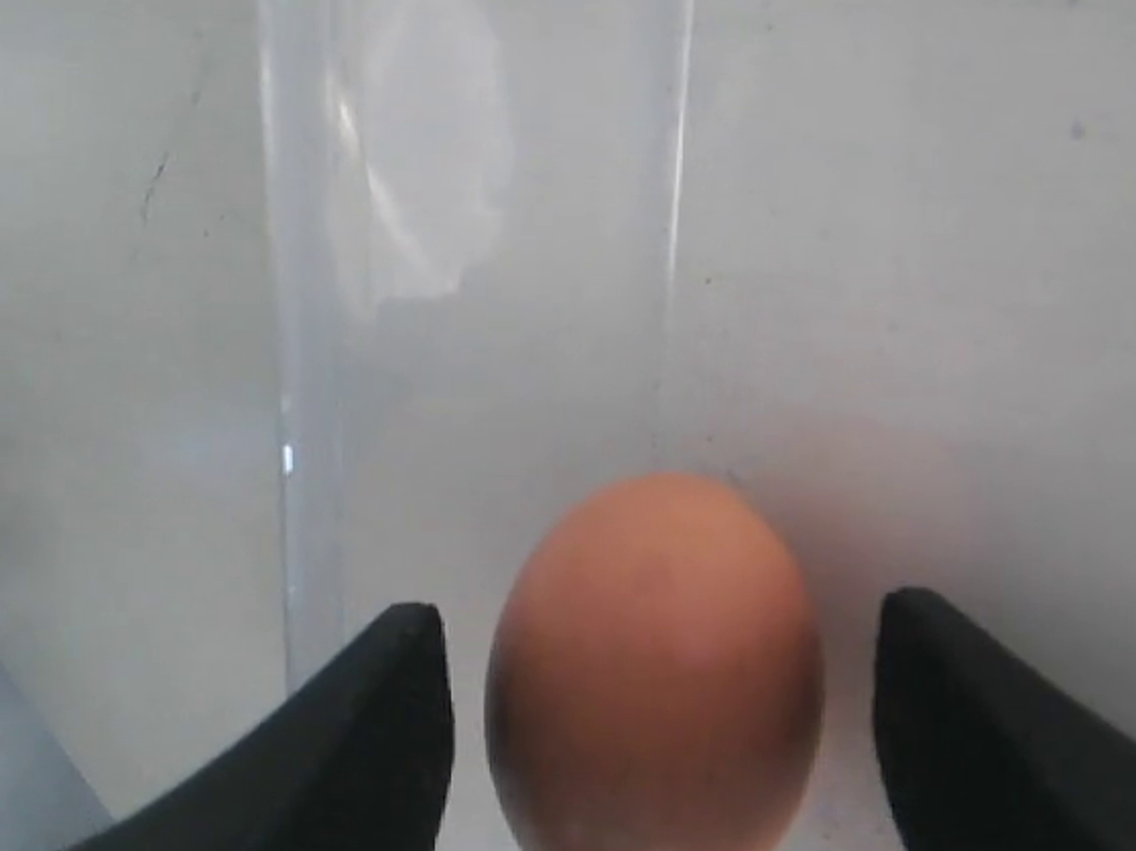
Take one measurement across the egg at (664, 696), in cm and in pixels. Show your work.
Physical span ~ 4.0 cm
Opposite edges: (486, 696), (822, 696)
Span in the image = 822 - 486 = 336 px
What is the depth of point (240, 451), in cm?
26.9
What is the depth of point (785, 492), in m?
0.14
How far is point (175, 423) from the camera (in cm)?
29.7
